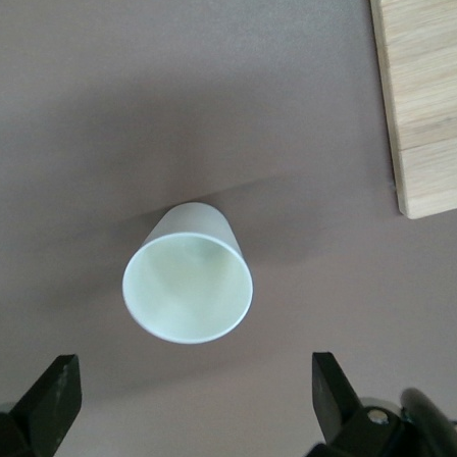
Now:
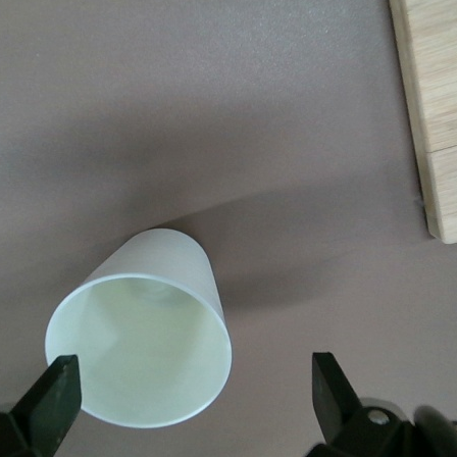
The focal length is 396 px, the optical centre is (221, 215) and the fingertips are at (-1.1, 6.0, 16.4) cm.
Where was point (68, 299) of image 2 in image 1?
[136, 255]
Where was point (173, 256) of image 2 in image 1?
[209, 222]
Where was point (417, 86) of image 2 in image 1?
[392, 100]
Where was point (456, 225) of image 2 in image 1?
[418, 205]
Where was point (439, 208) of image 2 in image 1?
[406, 192]
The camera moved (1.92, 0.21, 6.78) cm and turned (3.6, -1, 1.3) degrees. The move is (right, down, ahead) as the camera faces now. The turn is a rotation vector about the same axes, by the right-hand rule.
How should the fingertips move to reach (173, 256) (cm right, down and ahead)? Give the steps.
In image 1: (209, 222)
Lens distortion: small
Without the rotation = (209, 222) rotated by (-3.6, 1, -1.3) degrees = (216, 247)
Parallax in x = 216 - 173 = 43 px
Pixels from centre = 216 - 221 = -5 px
Depth = (focal length × move right - pixels from centre × move ahead) / parallax = (396 × 1.92 - (-5) × 6.78) / 43 = (760.32 - (-33.9)) / 43 = 794.22 / 43 = 18.5 cm
Right of the camera = (x - centre x) × depth / focal length = (173 - 221) × 18.5 / 396 = -2.2 cm
Down from the camera = (y - centre y) × depth / focal length = (256 - 215) × 18.5 / 396 = 1.9 cm
Offset = (right, down, depth) - fingertips = (-2.2, 1.9, 18.5) - (-1.1, 6.0, 16.4) = (-1.1, -4.1, 2.1) cm
Would closing now pinch that exact spot? no
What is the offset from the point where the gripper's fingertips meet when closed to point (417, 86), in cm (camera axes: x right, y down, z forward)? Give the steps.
In image 1: (392, 100)
Lens distortion: small
Without the rotation = (392, 100) rotated by (-3.6, 1, -1.3) degrees = (395, 122)
Parallax in y = 122 - 86 = 36 px
Pixels from centre = 122 - 215 = -93 px
Depth = (focal length × move down - pixels from centre × move ahead) / parallax = (396 × 0.21 - (-93) × 6.78) / 36 = (83.16 - (-630.54)) / 36 = 713.7 / 36 = 19.8 cm
Right of the camera ≈ 9.9 cm
Down from the camera ≈ -6.6 cm
Offset = (right, down, depth) - fingertips = (9.9, -6.6, 19.8) - (-1.1, 6.0, 16.4) = (11.0, -12.6, 3.4) cm
Would closing now pinch that exact spot? no
